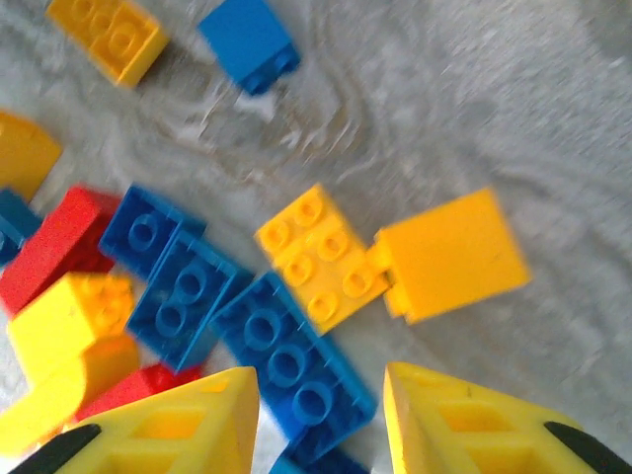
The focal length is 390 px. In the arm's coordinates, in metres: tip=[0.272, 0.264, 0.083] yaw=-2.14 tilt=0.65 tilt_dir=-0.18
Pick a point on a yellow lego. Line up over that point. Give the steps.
Yellow lego: at (308, 241)
Going straight down, the gripper lands at: (365, 348)
Error right in the image ~ -0.016 m
Error up in the image ~ 0.041 m
Image right, in the arm's axes = (cos(yaw), sin(yaw)) = (cos(-2.14), sin(-2.14)) = (-0.539, -0.842)
Image up, in the arm's axes = (-sin(yaw), cos(yaw)) = (0.842, -0.539)
Move = error right * image right + error up * image up = -0.016 * (-0.539, -0.842) + 0.041 * (0.842, -0.539) = (0.043, -0.009) m
Target = tip + move = (0.272, 0.264) + (0.043, -0.009) = (0.315, 0.255) m
Length of the move = sqrt(0.043**2 + (-0.009)**2) = 0.044 m
Lined up before moving (within 0.02 m)? 0.044 >= 0.02, so no
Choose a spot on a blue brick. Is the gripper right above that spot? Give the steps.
Blue brick: at (319, 400)
Going straight down, the gripper lands at: (365, 348)
Error right in the image ~ -0.015 m
Error up in the image ~ -0.018 m
Image right, in the arm's axes = (cos(yaw), sin(yaw)) = (cos(-2.14), sin(-2.14)) = (-0.539, -0.842)
Image up, in the arm's axes = (-sin(yaw), cos(yaw)) = (0.842, -0.539)
Move = error right * image right + error up * image up = -0.015 * (-0.539, -0.842) + (-0.018) * (0.842, -0.539) = (-0.007, 0.022) m
Target = tip + move = (0.272, 0.264) + (-0.007, 0.022) = (0.265, 0.286) m
Length of the move = sqrt((-0.007)**2 + 0.022**2) = 0.023 m
Lined up (within 0.02 m)? 0.023 >= 0.02, so no
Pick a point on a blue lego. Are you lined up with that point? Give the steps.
Blue lego: at (249, 39)
Going straight down, the gripper lands at: (365, 348)
Error right in the image ~ -0.043 m
Error up in the image ~ 0.132 m
Image right, in the arm's axes = (cos(yaw), sin(yaw)) = (cos(-2.14), sin(-2.14)) = (-0.539, -0.842)
Image up, in the arm's axes = (-sin(yaw), cos(yaw)) = (0.842, -0.539)
Move = error right * image right + error up * image up = -0.043 * (-0.539, -0.842) + 0.132 * (0.842, -0.539) = (0.134, -0.035) m
Target = tip + move = (0.272, 0.264) + (0.134, -0.035) = (0.406, 0.229) m
Length of the move = sqrt(0.134**2 + (-0.035)**2) = 0.138 m
Lined up (within 0.02 m)? 0.138 >= 0.02, so no
